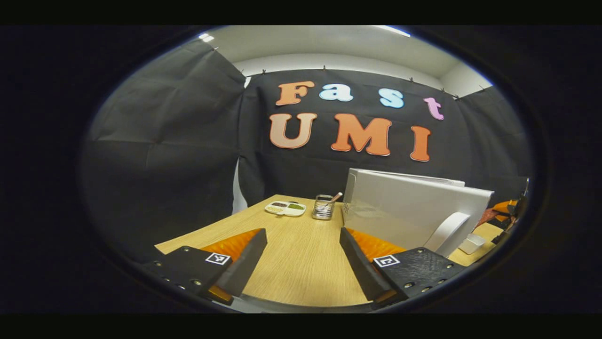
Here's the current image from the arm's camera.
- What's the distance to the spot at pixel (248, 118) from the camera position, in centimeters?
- I'd estimate 105 centimeters.
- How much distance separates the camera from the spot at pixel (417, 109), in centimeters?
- Roughly 71 centimeters from the viewpoint.
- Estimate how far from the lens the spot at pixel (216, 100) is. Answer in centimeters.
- It's roughly 79 centimeters from the lens.
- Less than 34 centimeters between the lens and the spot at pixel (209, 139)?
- No.
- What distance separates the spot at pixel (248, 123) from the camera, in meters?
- Approximately 1.05 meters.
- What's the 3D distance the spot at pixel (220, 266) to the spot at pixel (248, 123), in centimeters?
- Approximately 116 centimeters.
